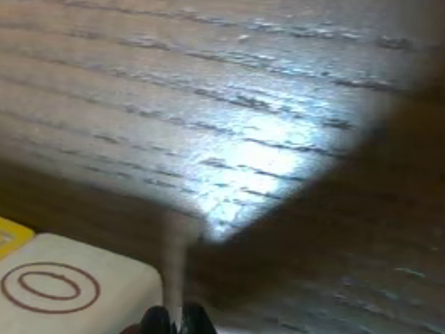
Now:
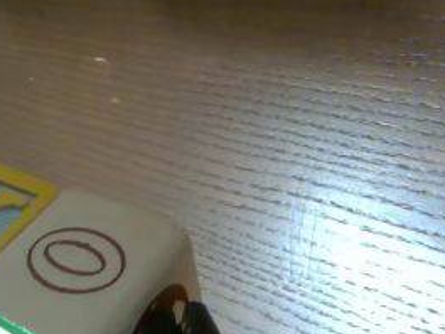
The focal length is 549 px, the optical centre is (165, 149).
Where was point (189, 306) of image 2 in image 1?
on the gripper
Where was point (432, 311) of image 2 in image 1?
out of view
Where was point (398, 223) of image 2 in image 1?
out of view
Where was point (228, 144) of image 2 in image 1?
out of view
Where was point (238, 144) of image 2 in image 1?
out of view
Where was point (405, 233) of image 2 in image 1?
out of view
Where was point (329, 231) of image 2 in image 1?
out of view
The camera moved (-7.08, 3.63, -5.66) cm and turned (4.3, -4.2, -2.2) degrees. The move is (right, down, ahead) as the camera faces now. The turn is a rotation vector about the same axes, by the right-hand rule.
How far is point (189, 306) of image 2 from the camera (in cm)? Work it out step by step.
In image 1: it moves with the camera, so can't triangulate
Estimated depth ≈ 9.1 cm
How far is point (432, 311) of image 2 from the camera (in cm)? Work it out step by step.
In image 1: out of view, so can't triangulate
Estimated depth ≈ 16.8 cm
